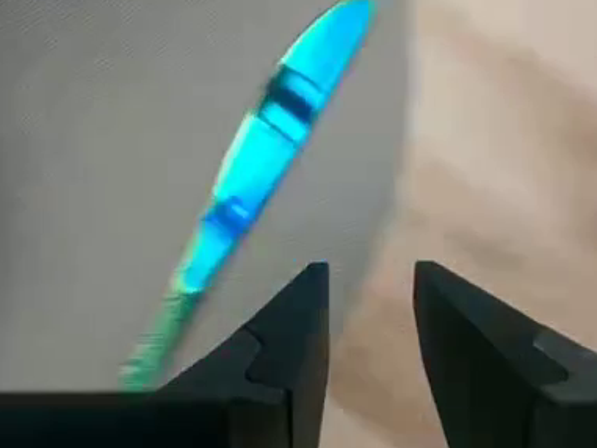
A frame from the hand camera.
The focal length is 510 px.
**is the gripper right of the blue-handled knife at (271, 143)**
yes

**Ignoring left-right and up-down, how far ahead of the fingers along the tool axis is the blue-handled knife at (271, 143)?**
3.0 in from the fingertips.

